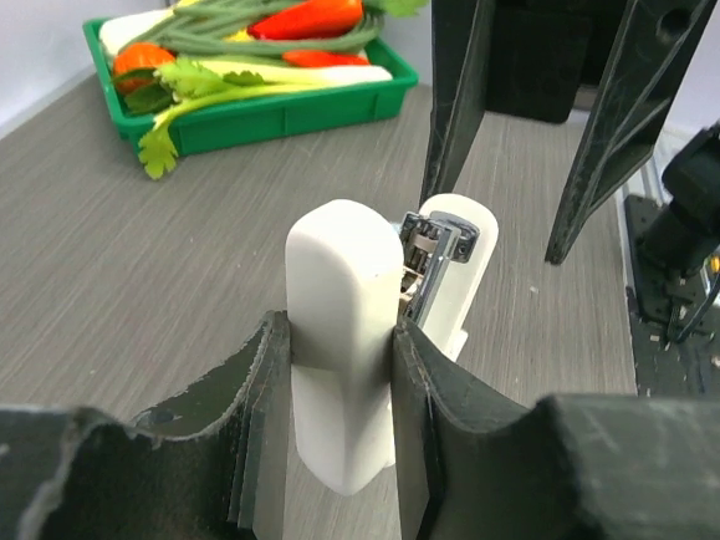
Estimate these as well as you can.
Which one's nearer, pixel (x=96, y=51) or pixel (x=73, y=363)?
Pixel (x=73, y=363)
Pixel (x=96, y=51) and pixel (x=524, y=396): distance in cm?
Around 60 centimetres
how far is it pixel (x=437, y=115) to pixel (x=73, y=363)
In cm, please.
Around 35 centimetres
